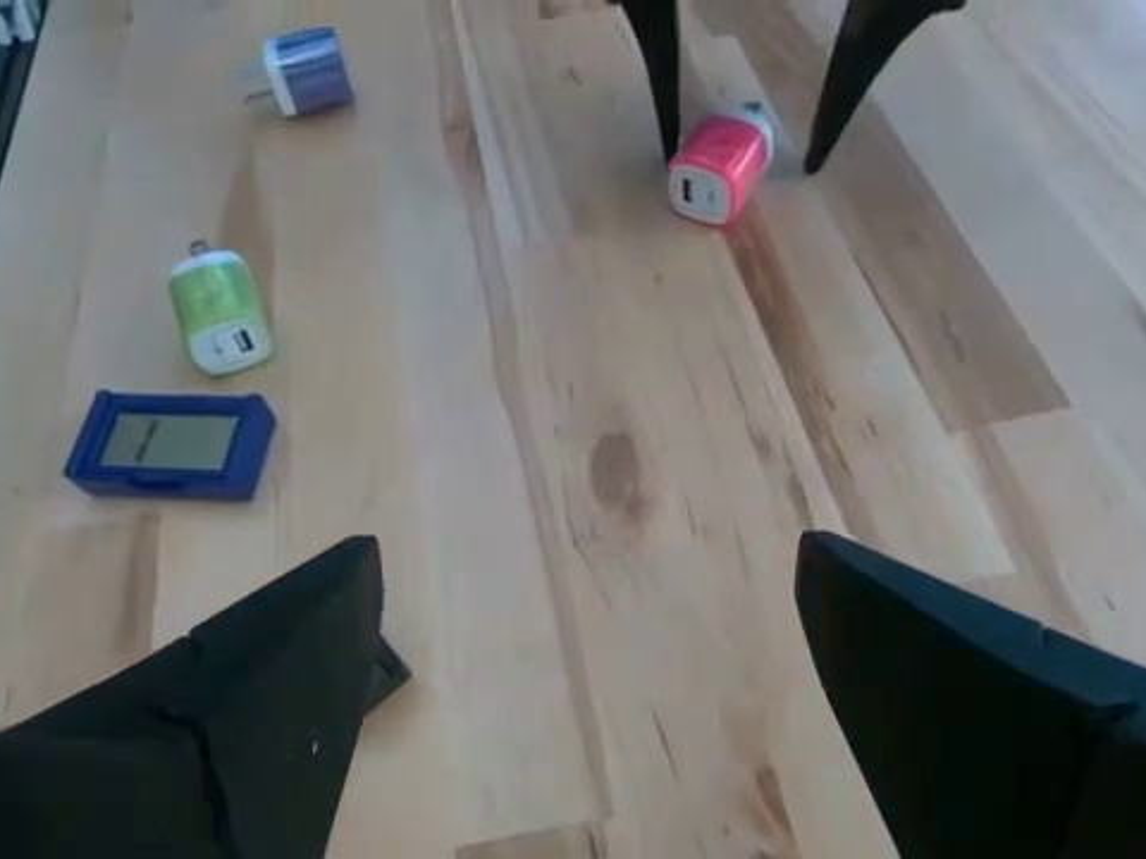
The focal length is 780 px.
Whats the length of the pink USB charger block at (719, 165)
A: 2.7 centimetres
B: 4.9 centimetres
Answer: B
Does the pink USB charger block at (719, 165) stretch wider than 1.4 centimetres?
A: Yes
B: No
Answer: A
